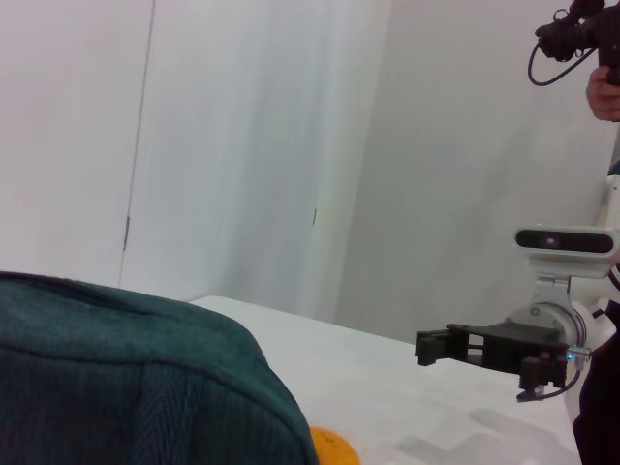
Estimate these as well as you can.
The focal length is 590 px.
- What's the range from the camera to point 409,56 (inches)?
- ~60 inches
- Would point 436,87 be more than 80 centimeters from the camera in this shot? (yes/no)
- yes
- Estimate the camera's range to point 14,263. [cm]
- ~59 centimeters
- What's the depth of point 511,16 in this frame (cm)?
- ~149 centimeters
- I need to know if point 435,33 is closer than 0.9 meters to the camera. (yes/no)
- no
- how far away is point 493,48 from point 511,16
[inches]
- ~3 inches
